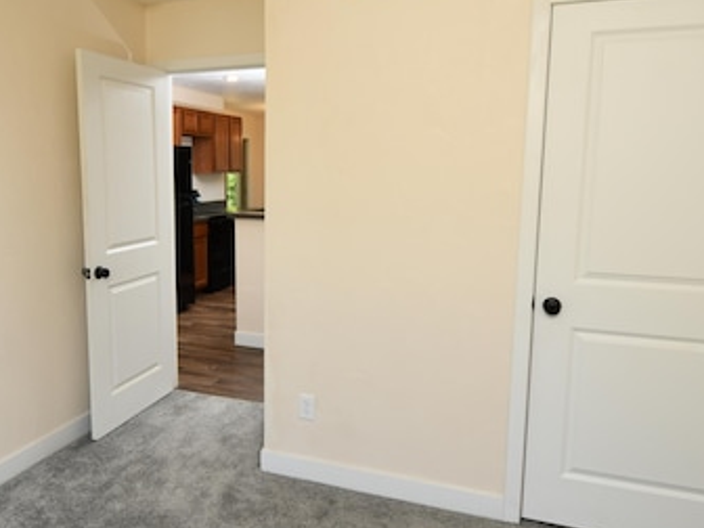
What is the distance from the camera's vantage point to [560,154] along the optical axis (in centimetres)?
209

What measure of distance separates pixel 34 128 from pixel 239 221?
213 cm

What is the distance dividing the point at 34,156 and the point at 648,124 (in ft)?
8.57

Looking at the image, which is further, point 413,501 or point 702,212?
point 413,501

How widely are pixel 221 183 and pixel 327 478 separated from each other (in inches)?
216

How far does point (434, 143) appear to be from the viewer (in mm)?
2186

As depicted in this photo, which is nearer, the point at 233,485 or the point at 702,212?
the point at 702,212

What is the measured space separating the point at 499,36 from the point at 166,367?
8.74 ft

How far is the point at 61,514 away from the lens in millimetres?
2191

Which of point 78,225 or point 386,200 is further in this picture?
point 78,225

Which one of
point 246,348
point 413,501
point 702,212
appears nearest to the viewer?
point 702,212

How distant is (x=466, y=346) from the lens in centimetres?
229

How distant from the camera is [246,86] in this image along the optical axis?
6040 mm

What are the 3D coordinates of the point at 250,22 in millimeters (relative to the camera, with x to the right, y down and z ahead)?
(-584, -1373, 2899)

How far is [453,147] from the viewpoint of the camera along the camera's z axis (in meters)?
2.17

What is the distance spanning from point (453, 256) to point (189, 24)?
209 cm

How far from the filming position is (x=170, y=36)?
3.05 m

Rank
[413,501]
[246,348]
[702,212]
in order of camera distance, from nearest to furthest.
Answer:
[702,212], [413,501], [246,348]

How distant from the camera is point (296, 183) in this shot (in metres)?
2.35

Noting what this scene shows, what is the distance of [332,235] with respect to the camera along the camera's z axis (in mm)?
2355

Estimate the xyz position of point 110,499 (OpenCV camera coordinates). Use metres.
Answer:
(-1.06, 1.02, 2.30)

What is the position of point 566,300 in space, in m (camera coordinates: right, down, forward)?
(0.80, 0.13, 2.18)

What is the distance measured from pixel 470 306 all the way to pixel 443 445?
0.61 metres
